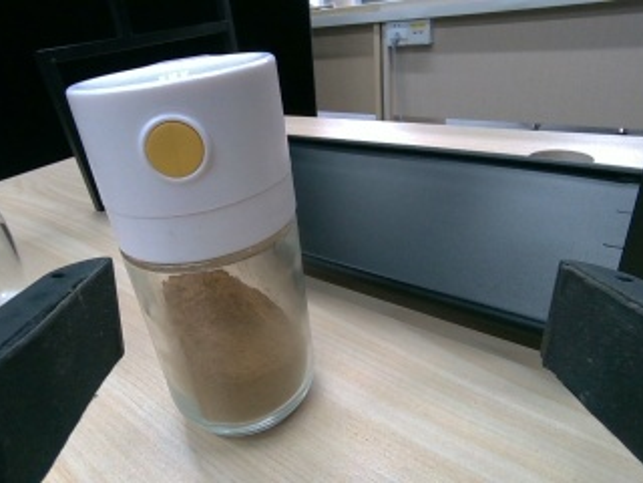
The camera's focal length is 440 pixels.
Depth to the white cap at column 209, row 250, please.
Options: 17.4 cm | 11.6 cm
11.6 cm
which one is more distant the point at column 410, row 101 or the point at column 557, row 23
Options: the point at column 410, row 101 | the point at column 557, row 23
the point at column 410, row 101
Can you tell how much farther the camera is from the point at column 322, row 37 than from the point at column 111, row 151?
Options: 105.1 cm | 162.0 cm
162.0 cm
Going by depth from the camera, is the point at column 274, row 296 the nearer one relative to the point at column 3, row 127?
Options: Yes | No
Yes
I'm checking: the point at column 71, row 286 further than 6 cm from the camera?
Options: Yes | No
Yes
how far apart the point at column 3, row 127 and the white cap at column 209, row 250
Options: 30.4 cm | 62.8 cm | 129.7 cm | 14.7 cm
129.7 cm
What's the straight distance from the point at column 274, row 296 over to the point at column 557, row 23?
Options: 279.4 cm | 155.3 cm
155.3 cm
